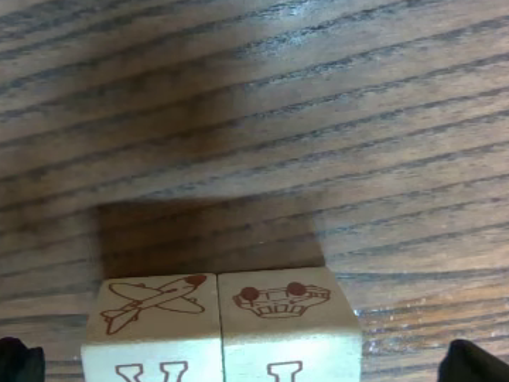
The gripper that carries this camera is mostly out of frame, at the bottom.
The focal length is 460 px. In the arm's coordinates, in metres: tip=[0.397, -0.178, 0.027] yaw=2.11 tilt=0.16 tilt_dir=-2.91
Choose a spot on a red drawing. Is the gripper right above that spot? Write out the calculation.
Red drawing: pixel (163, 296)
Spot straight below the gripper: (218, 355)
Error right in the picture ≈ -0.013 m
Error up in the picture ≈ 0.004 m
Picture right, in the arm's axes = (cos(yaw), sin(yaw)) = (cos(2.11), sin(2.11)) = (-0.513, 0.858)
Picture up, in the arm's axes = (-sin(yaw), cos(yaw)) = (-0.858, -0.513)
Move = error right × picture right + error up × picture up = -0.013 × (-0.513, 0.858) + 0.004 × (-0.858, -0.513) = (0.003, -0.013) m
Goal = tip + move = (0.397, -0.178) + (0.003, -0.013) = (0.400, -0.191) m
Distance to move = √(0.003² + (-0.013)²) = 0.013 m
Lined up (within 0.02 m)? 0.013 < 0.02, so yes
